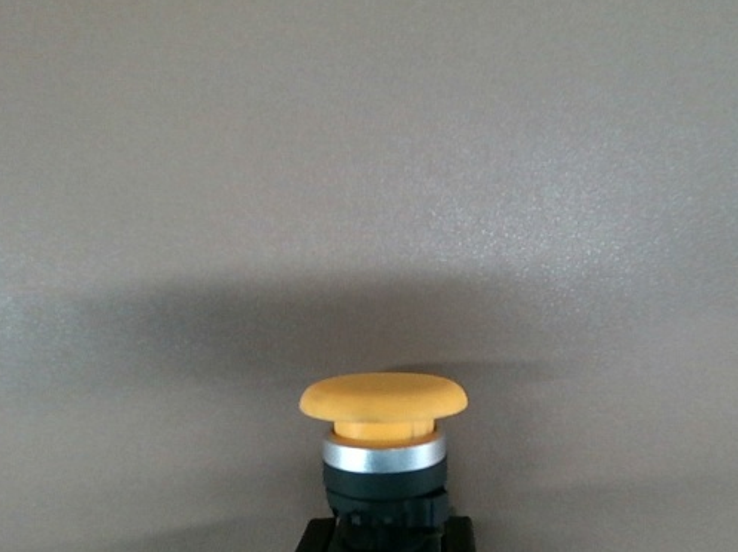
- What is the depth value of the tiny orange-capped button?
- About 13.2 cm from the camera.
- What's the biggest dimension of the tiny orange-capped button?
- About 3.8 cm, I think.
